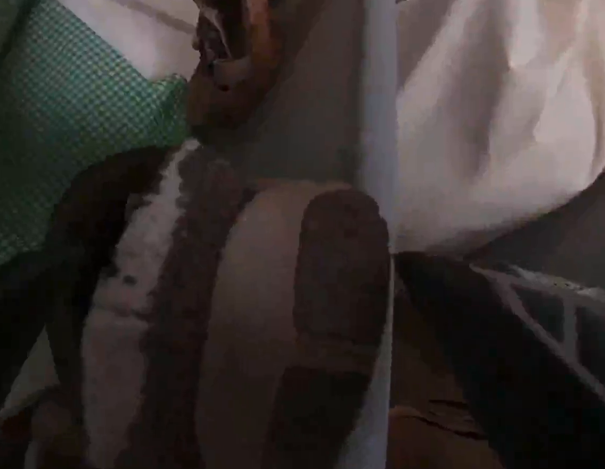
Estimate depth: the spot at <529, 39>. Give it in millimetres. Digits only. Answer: 259
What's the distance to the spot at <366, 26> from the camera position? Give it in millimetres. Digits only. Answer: 190
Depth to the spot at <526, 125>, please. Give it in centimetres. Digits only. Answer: 26.4
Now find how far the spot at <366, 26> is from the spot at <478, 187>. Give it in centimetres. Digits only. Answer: 14.0
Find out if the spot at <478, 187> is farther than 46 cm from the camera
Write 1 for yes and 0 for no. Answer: 0
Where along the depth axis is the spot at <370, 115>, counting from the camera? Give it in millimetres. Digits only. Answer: 170
